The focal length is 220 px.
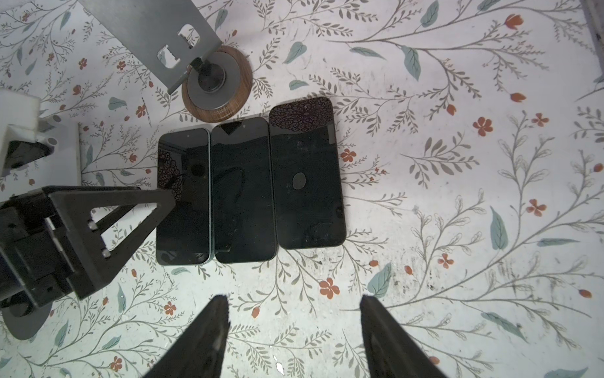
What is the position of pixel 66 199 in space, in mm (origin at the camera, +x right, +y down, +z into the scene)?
(-155, 6, 139)

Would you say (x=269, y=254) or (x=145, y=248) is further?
(x=145, y=248)

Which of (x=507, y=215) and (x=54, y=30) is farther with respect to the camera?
(x=54, y=30)

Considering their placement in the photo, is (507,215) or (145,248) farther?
(145,248)

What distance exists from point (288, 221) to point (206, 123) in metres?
0.155

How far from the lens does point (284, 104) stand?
9.55 inches

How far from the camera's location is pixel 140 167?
0.275 meters

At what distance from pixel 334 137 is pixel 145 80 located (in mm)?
272

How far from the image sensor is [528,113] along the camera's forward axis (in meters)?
0.209

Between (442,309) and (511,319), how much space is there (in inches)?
2.04

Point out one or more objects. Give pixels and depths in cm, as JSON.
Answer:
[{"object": "empty stand", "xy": [217, 83], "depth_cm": 25.5}, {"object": "tabletop", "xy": [460, 264], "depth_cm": 20.4}]

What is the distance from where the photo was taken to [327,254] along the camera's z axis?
0.224 metres

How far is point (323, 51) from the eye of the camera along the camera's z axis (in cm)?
25.1

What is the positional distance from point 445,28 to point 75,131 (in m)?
0.478

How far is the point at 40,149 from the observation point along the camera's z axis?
0.826 feet

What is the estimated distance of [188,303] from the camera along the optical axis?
243 millimetres

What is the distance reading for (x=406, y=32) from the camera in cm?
23.7

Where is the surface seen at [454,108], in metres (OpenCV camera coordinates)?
(0.150, -0.075, 0.220)
